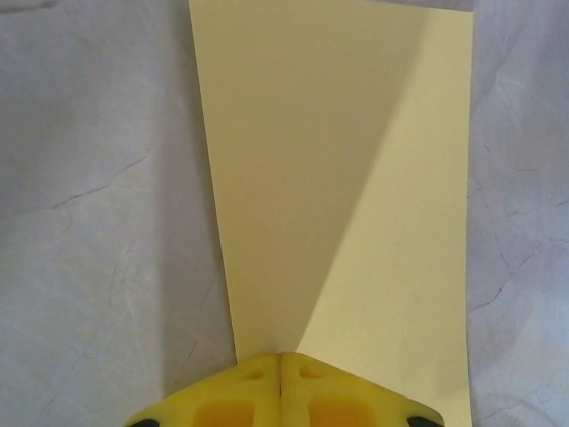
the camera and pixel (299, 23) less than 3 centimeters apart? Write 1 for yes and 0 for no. 0
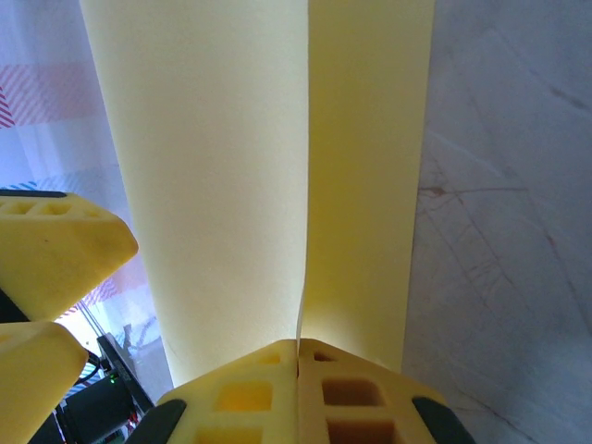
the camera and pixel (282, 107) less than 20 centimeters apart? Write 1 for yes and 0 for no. 1
